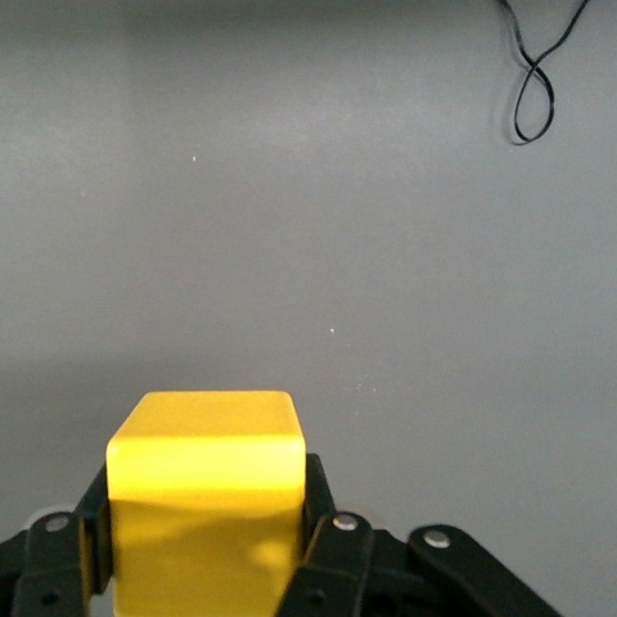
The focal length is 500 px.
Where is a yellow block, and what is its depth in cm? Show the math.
Pixel: (205, 495)
Edge pixels: (109, 503), (304, 503)
Size in pixels = 304 − 109 = 195 px
Actual size ≈ 4.8 cm
Distance from the camera = focal length × actual size / size in pixels = 500 × 4.8 / 195 = 12.3 cm
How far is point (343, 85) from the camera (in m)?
0.50
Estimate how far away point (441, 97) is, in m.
0.50
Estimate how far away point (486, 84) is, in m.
0.50
